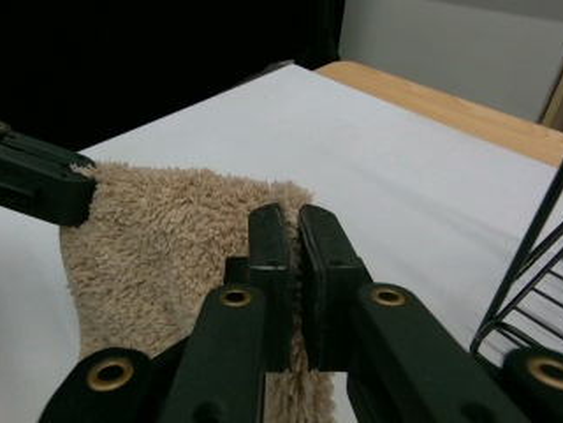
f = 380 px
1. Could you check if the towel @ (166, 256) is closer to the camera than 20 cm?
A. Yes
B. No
A
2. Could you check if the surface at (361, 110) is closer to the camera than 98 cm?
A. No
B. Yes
B
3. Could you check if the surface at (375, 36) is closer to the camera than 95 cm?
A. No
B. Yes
A
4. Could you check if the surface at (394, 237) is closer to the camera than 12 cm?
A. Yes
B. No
B
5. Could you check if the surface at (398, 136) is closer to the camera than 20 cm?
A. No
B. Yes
A
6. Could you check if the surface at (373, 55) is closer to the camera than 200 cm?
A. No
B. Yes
B
